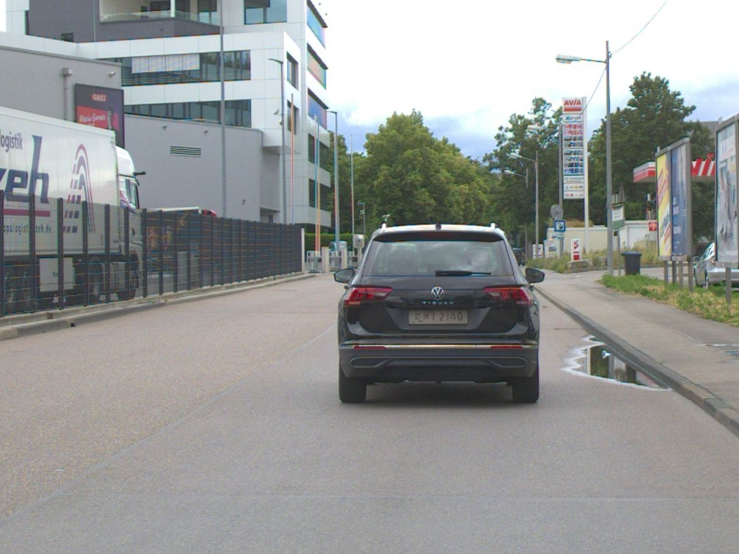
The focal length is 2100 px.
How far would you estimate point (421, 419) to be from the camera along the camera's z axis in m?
17.3

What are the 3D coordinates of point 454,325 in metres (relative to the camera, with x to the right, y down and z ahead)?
(0.72, 0.41, 17.81)

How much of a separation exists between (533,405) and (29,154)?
2400 cm

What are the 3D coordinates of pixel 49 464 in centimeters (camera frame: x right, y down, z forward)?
(-213, 124, 1399)

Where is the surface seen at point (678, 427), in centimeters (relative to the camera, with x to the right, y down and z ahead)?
(245, 118, 1658)

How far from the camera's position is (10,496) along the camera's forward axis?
1228cm

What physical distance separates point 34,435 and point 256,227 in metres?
52.8

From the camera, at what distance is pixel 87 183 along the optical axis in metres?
45.1

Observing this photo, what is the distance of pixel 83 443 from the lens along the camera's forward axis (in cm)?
1532

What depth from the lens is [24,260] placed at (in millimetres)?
34598

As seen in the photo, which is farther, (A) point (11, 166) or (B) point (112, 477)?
(A) point (11, 166)

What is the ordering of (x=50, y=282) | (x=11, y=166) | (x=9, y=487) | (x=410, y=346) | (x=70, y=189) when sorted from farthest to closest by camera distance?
(x=70, y=189)
(x=11, y=166)
(x=50, y=282)
(x=410, y=346)
(x=9, y=487)

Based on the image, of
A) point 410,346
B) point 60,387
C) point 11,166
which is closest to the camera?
point 410,346

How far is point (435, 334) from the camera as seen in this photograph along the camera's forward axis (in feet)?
58.0

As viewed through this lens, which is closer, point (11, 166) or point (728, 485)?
point (728, 485)

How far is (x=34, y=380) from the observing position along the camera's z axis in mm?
22227

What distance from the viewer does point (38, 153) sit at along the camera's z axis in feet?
136

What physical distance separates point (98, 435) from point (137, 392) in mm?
4361

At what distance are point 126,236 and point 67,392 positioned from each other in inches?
959

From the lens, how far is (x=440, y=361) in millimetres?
17594

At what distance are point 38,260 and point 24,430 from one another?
19609 mm

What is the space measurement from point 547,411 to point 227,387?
449cm

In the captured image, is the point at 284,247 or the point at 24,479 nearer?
the point at 24,479
